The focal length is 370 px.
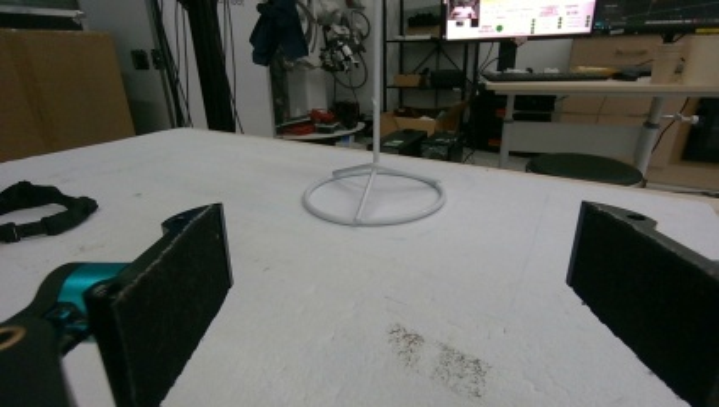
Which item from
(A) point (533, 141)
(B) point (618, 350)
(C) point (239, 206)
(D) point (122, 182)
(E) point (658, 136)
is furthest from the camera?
(E) point (658, 136)

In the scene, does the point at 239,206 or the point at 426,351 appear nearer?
the point at 426,351

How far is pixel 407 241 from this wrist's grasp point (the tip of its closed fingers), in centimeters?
16.5

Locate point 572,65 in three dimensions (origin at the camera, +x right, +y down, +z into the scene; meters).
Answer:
(1.217, -0.792, 2.084)

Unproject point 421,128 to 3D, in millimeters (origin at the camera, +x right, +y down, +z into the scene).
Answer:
(433, -528, 2558)

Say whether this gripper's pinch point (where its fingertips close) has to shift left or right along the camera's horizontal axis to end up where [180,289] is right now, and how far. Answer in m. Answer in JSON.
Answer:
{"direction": "left", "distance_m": 0.045}

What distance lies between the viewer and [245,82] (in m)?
2.544

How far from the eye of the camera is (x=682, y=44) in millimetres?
1120

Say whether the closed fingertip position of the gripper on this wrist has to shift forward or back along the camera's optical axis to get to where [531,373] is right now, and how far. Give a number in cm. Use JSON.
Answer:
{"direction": "forward", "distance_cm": 4.8}

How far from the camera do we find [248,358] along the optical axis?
0.174 m

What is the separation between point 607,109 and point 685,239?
7.276ft

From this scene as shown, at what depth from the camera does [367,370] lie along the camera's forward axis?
0.544 feet

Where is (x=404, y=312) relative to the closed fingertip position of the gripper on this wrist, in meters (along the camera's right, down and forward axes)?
(0.016, 0.051, 0.088)

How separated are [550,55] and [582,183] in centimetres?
268.6

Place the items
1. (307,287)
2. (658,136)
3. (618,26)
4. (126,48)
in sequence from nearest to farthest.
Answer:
(307,287), (618,26), (658,136), (126,48)

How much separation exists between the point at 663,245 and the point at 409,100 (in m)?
3.421

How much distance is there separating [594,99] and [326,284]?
240.5 centimetres

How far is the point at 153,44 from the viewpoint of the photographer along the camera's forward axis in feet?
6.955

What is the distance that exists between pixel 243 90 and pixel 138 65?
63.5 centimetres

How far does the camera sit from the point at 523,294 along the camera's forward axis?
0.211 meters

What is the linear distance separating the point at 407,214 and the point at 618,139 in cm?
174.3

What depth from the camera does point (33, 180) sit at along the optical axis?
0.449 m

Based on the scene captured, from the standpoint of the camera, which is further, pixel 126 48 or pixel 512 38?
pixel 126 48

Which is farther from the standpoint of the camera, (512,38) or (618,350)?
(512,38)

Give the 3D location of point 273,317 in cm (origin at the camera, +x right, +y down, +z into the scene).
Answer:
(-4.6, 6.2, 20.1)

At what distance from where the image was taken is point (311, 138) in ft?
10.115

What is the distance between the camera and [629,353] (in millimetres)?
169
